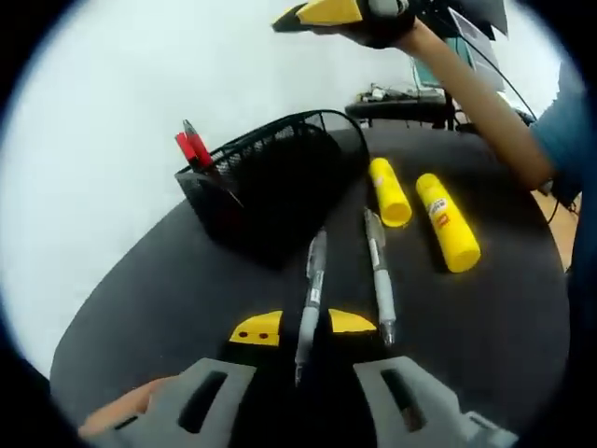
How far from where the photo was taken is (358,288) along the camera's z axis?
136 mm

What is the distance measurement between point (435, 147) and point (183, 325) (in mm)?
464

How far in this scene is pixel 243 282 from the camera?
0.17 meters

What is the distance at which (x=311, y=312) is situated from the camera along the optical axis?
0.12 m

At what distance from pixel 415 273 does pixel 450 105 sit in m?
1.01

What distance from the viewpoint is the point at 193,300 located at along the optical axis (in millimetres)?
167

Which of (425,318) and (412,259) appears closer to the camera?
(425,318)

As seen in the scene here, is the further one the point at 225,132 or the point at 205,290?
the point at 225,132

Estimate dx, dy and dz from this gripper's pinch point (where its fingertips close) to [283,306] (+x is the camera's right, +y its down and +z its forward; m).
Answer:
(-0.013, 0.012, 0.017)

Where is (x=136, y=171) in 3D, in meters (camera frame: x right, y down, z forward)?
(-0.383, -0.122, 0.323)

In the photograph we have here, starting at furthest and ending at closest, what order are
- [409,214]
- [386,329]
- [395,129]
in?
[395,129]
[409,214]
[386,329]

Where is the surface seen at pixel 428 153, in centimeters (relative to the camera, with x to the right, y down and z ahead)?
(21.8, -12.3, 27.8)

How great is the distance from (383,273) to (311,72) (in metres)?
0.97

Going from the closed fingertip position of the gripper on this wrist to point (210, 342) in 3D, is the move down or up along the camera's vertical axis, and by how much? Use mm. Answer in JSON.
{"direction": "down", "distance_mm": 44}

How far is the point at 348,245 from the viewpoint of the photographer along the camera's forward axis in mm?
174

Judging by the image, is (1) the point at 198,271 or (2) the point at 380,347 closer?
(2) the point at 380,347

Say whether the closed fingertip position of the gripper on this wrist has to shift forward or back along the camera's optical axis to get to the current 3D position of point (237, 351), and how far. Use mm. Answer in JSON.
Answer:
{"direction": "back", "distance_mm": 59}

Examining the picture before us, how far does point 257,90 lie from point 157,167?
1.388 ft

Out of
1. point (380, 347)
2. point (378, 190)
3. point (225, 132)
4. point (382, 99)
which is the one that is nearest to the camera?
point (380, 347)

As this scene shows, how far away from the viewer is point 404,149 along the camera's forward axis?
31.1 centimetres

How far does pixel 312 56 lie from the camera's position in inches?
28.42

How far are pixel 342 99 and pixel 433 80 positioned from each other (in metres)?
0.56

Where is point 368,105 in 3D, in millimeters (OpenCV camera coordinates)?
(405, -732, 1010)

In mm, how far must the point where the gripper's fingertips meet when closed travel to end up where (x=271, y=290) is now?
40

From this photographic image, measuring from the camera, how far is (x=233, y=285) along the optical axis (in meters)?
0.17

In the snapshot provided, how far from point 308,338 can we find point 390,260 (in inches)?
3.44

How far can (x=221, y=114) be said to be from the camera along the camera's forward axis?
47.8cm
